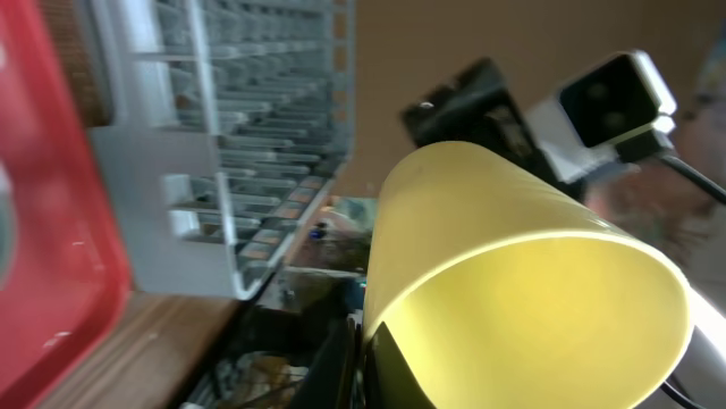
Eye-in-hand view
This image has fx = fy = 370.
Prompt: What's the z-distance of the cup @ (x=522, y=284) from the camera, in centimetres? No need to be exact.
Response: 14 cm.

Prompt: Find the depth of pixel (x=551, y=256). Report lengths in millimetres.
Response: 135 mm.

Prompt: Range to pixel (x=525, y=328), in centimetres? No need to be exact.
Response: 14 cm.

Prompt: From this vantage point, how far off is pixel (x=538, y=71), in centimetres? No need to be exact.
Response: 82 cm.

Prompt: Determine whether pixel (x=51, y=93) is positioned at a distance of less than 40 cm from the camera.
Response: Yes.

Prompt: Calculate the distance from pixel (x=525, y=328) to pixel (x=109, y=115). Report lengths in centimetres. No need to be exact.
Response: 30 cm.

